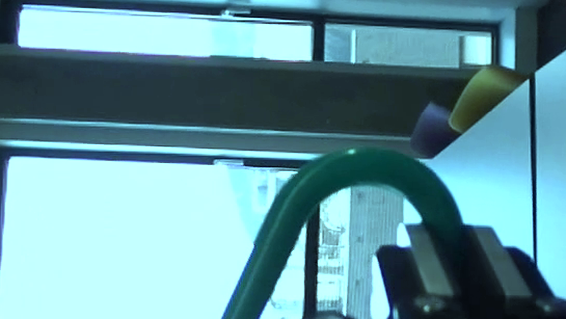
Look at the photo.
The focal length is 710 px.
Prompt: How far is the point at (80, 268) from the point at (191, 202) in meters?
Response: 0.64 metres

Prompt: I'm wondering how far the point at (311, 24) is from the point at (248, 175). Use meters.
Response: 0.89 metres

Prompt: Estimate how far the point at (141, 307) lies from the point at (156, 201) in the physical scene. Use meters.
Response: 0.53 metres

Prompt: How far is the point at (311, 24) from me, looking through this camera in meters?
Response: 3.83 metres

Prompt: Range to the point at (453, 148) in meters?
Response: 2.40 metres

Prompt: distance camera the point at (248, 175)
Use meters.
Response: 3.64 metres

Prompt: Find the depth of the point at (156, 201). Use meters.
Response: 3.61 metres

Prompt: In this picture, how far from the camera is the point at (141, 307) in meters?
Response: 3.54 metres

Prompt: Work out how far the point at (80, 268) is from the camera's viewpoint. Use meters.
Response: 3.56 metres

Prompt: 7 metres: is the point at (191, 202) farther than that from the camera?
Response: No

